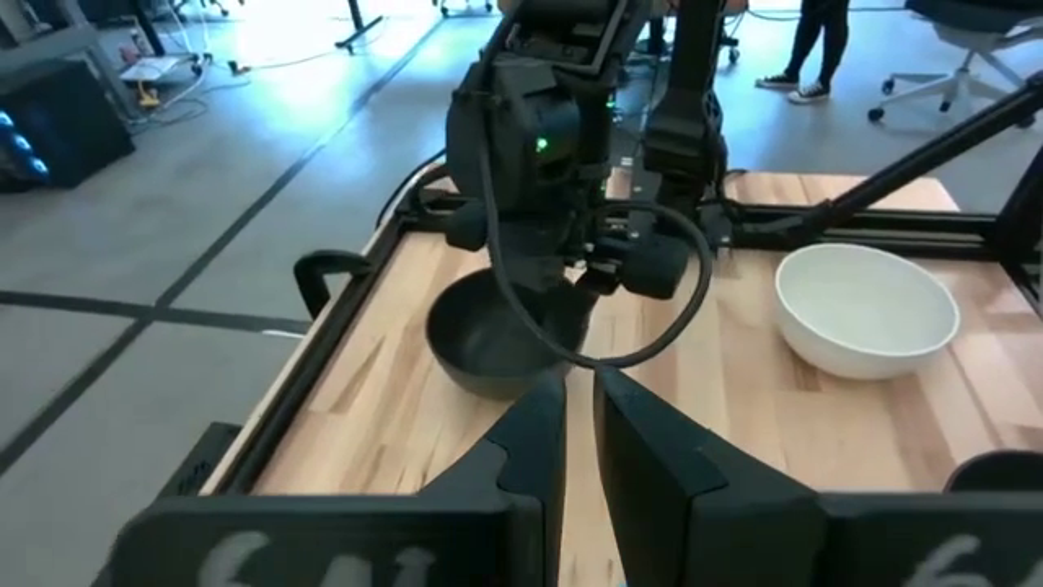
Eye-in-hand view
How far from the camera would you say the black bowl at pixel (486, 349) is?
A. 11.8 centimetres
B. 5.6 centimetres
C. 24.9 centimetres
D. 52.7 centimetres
D.
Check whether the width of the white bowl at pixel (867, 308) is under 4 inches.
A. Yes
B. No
B.
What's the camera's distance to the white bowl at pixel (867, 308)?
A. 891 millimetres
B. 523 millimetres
B.
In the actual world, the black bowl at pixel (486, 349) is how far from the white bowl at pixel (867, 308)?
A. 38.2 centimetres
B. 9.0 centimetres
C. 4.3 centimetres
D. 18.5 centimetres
A.
